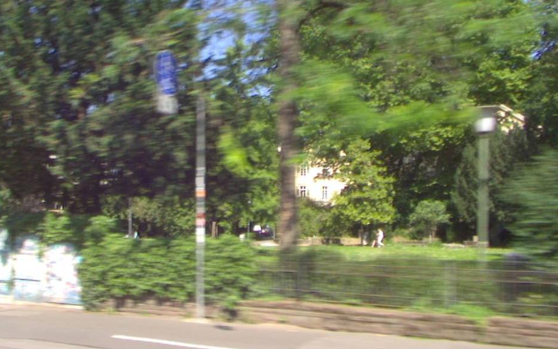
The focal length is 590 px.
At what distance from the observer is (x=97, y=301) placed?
1006cm

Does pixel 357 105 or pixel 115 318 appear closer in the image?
pixel 357 105

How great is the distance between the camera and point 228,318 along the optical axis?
9.16m

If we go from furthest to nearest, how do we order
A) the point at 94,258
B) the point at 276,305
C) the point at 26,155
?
the point at 26,155 → the point at 94,258 → the point at 276,305

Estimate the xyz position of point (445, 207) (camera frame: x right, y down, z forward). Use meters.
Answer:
(16.33, 3.29, 63.70)

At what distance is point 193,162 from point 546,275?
19.3 ft

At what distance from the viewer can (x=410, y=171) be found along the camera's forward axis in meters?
77.7

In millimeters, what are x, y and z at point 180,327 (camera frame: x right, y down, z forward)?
(-1425, 2119, 8319)

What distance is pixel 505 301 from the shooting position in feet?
27.9

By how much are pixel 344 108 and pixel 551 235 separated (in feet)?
10.2

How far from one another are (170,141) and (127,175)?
1.57 metres

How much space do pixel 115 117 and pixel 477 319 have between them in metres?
5.97

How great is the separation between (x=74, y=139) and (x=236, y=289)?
11.3 feet

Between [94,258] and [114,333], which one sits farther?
[94,258]

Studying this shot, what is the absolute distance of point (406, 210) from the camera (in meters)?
74.4

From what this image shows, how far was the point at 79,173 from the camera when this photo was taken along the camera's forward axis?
9.55 m

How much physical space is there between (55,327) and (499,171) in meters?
59.5

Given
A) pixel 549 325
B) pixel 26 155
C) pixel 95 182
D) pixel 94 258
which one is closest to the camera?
pixel 549 325

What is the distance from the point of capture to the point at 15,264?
1090 centimetres

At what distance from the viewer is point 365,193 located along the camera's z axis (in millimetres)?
60090

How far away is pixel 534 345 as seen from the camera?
25.4 ft

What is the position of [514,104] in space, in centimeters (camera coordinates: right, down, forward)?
(2768, -784, 7863)

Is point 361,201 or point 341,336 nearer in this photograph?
point 341,336
